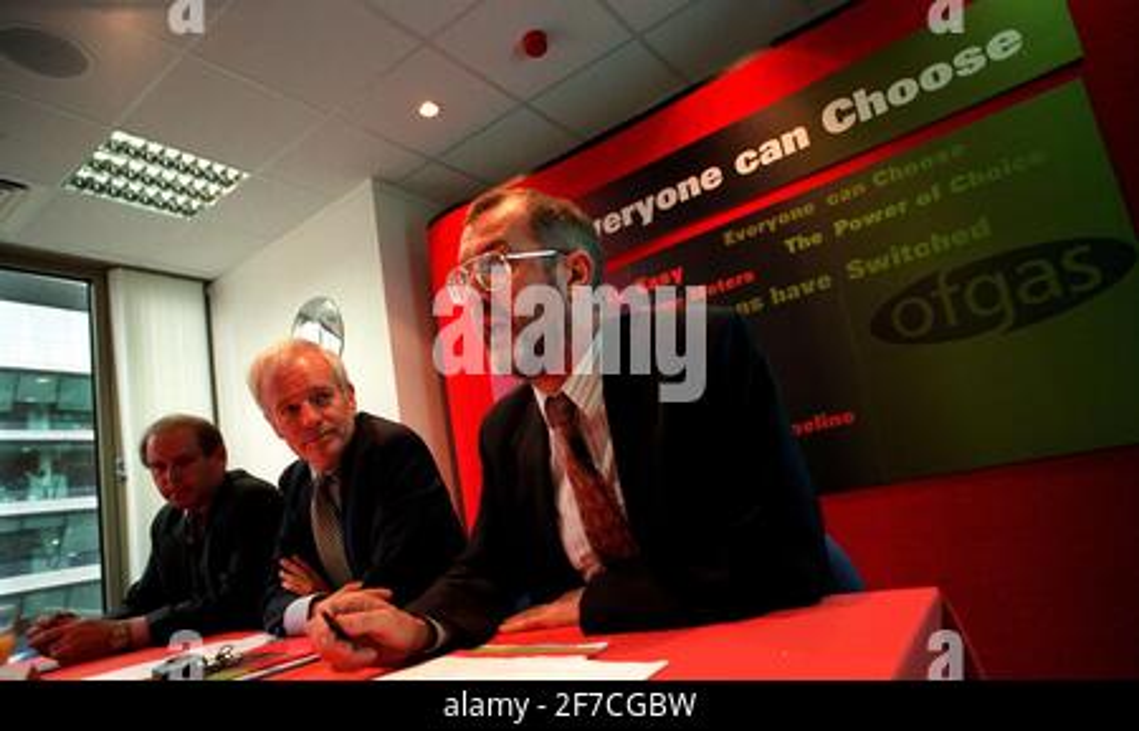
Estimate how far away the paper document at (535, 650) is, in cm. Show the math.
Edge pixels: (463, 652), (604, 652)
Physical size ≈ 15.4 cm
Apparent size = 604 − 463 = 141 px
Focal length ≈ 570 px
Distance from the camera = focal length × physical size ÷ apparent size = 570 × 15.4 ÷ 141 = 62.3 cm
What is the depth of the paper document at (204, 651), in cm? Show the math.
Edge pixels: (84, 679), (274, 638)
Physical size ≈ 36.2 cm
Apparent size = √((274 − 84)² + (679 − 638)²) = 194 px
Distance from the camera = focal length × physical size ÷ apparent size = 570 × 36.2 ÷ 194 = 106.4 cm
